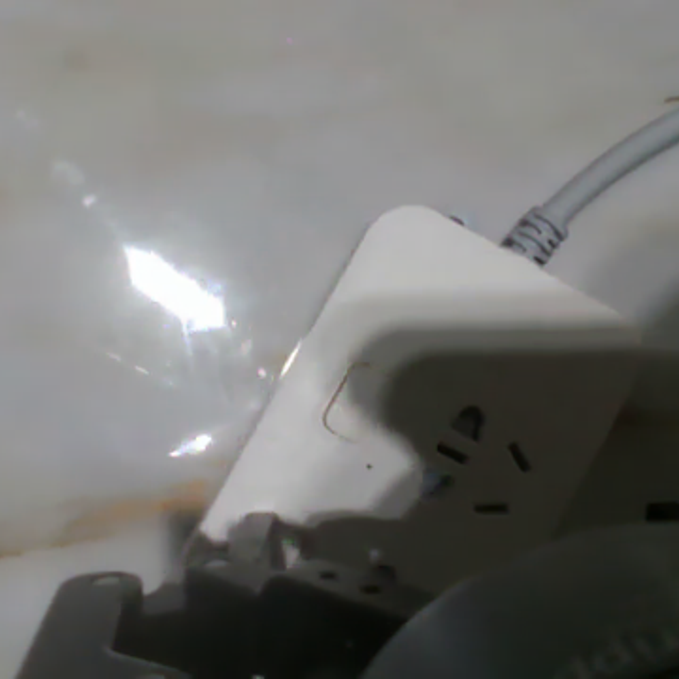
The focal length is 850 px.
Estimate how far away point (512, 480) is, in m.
0.199
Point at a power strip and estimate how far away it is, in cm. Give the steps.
Position in the image: (429, 434)
Edge pixels: (292, 359), (564, 506)
Span in the image = sqrt((564 - 292)^2 + (506 - 359)^2) = 309 px
Physical span ≈ 7.3 cm
Distance from the camera = focal length * physical span / span in the image = 850 * 7.3 / 309 = 20.1 cm
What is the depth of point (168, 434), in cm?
22.2
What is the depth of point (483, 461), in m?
0.199
